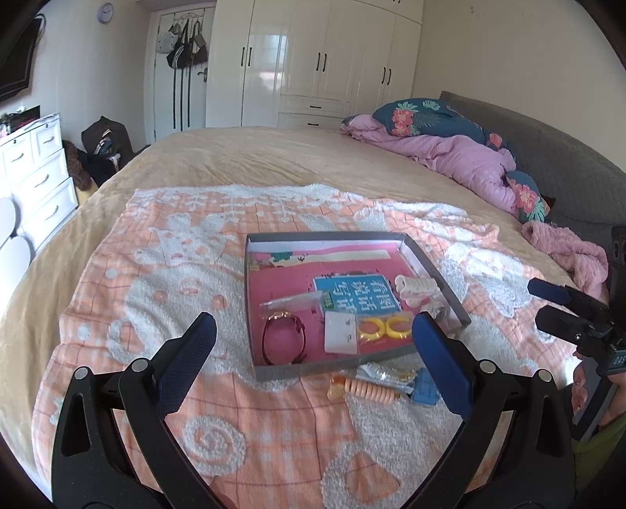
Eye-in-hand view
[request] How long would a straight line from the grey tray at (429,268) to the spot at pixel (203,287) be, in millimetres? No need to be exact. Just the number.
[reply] 371
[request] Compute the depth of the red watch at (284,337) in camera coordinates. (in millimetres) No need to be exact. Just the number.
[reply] 276
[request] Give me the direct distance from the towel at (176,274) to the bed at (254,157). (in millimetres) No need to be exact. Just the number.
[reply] 667
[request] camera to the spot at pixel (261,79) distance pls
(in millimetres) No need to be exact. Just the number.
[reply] 2009
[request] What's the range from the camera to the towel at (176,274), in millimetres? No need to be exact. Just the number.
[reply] 333
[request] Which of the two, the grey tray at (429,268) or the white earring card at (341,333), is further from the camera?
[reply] grey tray
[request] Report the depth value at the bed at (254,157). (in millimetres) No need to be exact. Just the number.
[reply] 868
